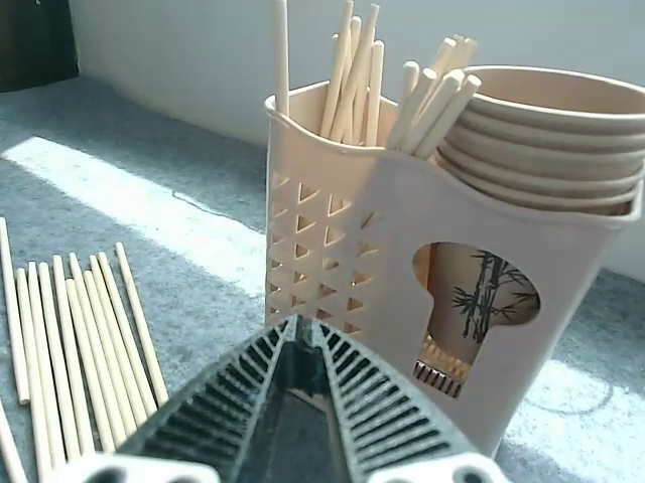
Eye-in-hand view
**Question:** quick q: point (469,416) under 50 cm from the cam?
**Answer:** Yep.

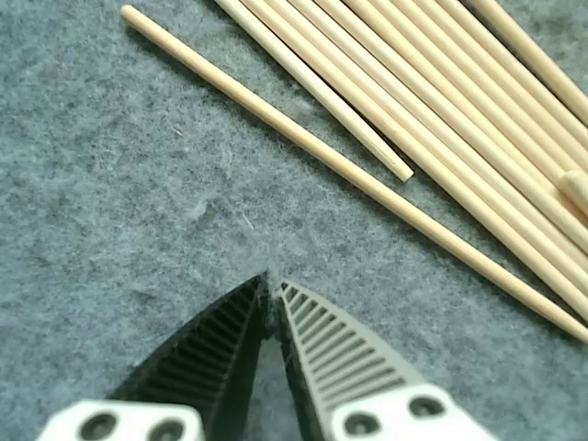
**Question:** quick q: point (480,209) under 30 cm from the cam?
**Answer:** Yep.

